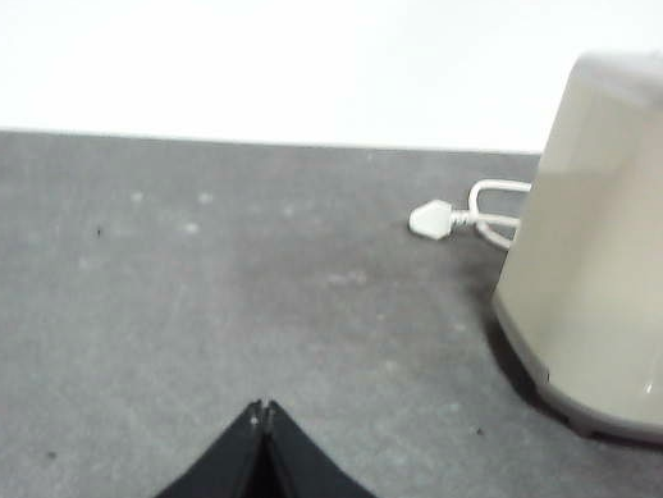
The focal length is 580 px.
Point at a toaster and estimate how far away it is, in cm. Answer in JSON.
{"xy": [599, 251], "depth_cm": 27.9}
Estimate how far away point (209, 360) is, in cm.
34.3
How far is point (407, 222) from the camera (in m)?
0.55
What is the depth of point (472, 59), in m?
0.71
